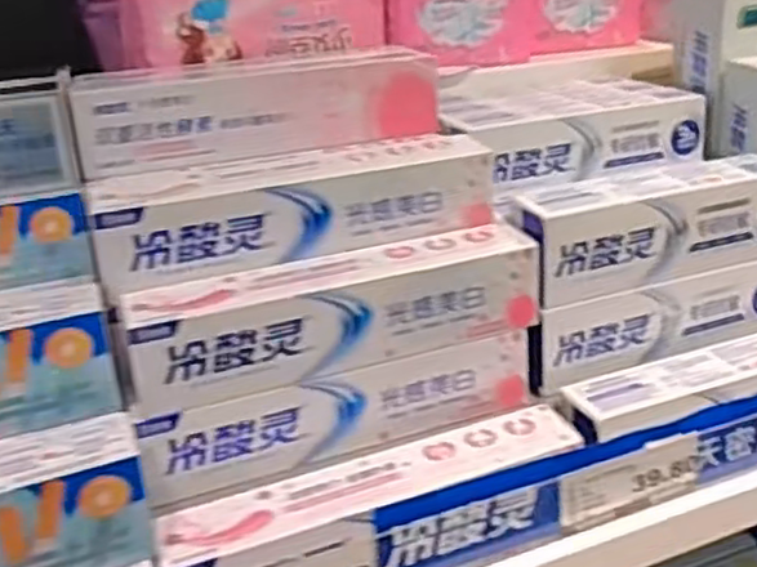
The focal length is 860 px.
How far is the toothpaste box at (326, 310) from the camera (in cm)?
48.2
